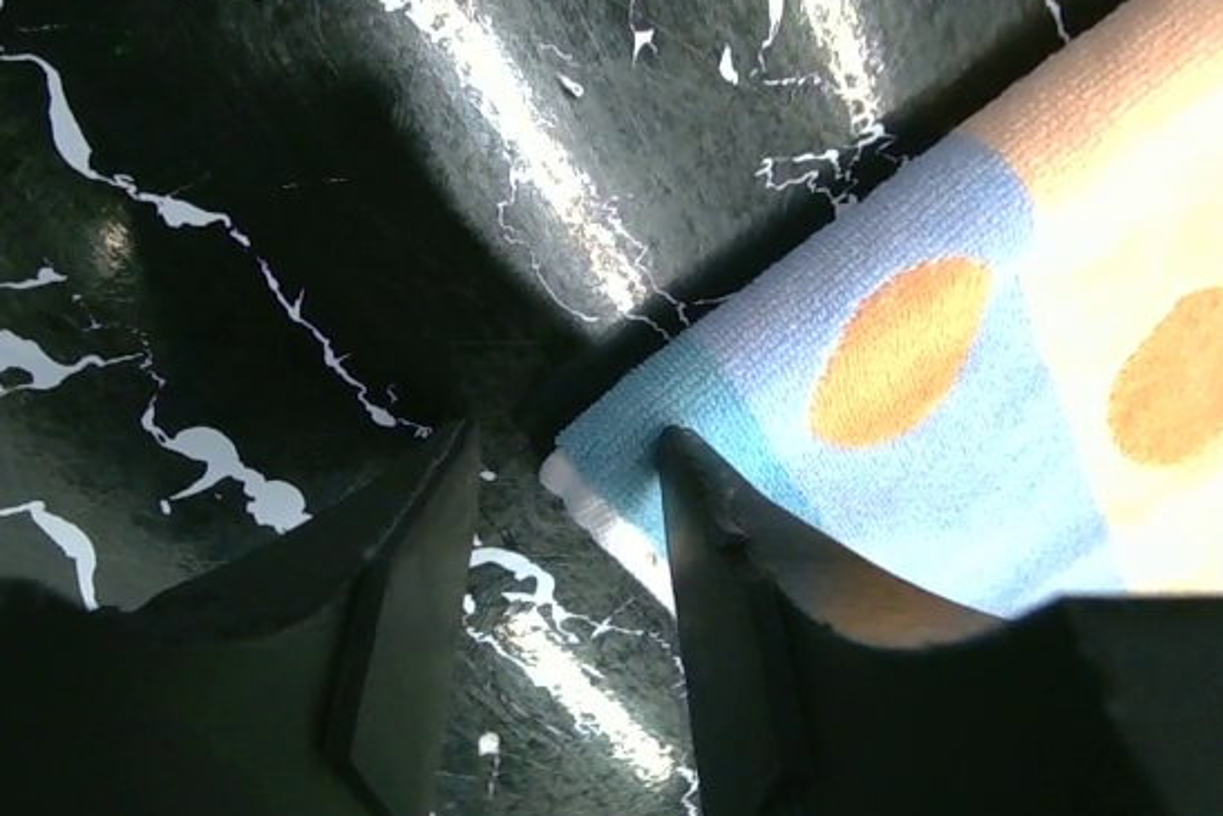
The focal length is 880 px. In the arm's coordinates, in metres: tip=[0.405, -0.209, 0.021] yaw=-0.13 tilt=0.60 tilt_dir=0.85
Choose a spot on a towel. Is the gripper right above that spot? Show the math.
Towel: at (1011, 378)
Where the gripper would land: (560, 444)
Gap right in the image ~ 0.099 m
Gap up in the image ~ -0.001 m
Image right, in the arm's axes = (cos(yaw), sin(yaw)) = (cos(-0.13), sin(-0.13)) = (0.992, -0.130)
Image up, in the arm's axes = (-sin(yaw), cos(yaw)) = (0.130, 0.992)
Move = gap right * image right + gap up * image up = 0.099 * (0.992, -0.130) + (-0.001) * (0.130, 0.992) = (0.098, -0.014) m
New position = tip + move = (0.405, -0.209) + (0.098, -0.014) = (0.503, -0.223) m
Length of the move = sqrt(0.098**2 + (-0.014)**2) = 0.099 m
Lined up (within 0.02 m)? 0.099 >= 0.02, so no
